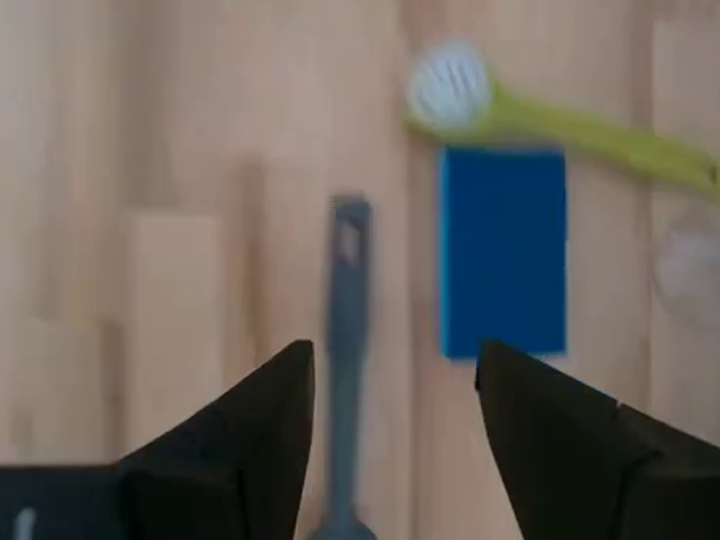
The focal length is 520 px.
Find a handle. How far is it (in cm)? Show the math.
Position in the image: (351, 225)
Edge pixels: (341, 524), (351, 196)
Apparent size = sqrt((351 - 341)^2 + (524 - 196)^2) = 328 px
Physical size ≈ 16.0 cm
Distance from the camera = focal length * physical size / apparent size = 520 * 16.0 / 328 = 25.4 cm
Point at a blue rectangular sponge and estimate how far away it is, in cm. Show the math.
Position in the image: (502, 185)
Edge pixels: (440, 254), (566, 254)
Apparent size = 566 - 440 = 126 px
Physical size ≈ 6.6 cm
Distance from the camera = focal length * physical size / apparent size = 520 * 6.6 / 126 = 27.2 cm
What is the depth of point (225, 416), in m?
0.071
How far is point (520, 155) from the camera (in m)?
0.255
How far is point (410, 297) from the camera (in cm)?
26.4
